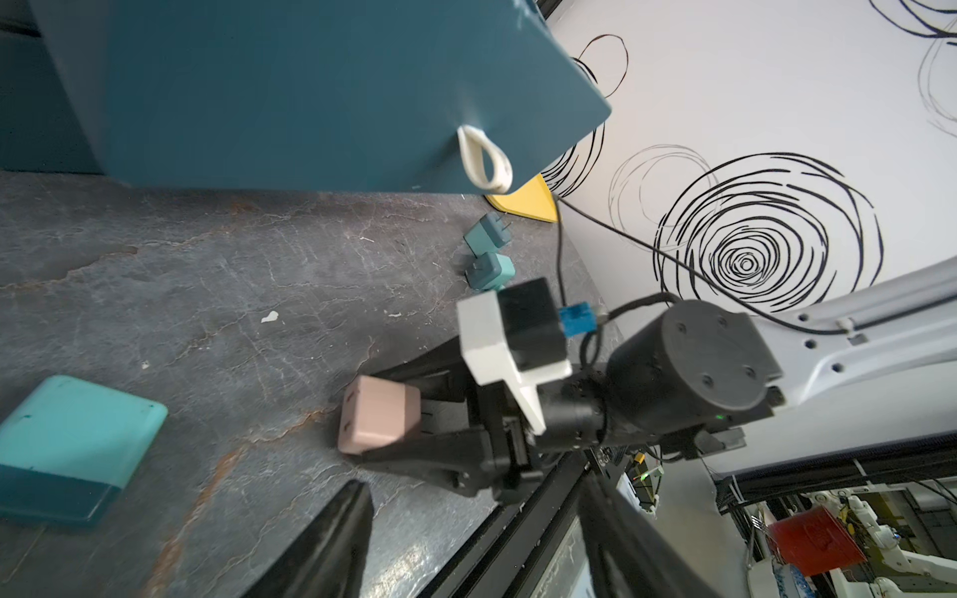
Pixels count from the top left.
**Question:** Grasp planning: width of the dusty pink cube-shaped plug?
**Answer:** roughly 48 millimetres

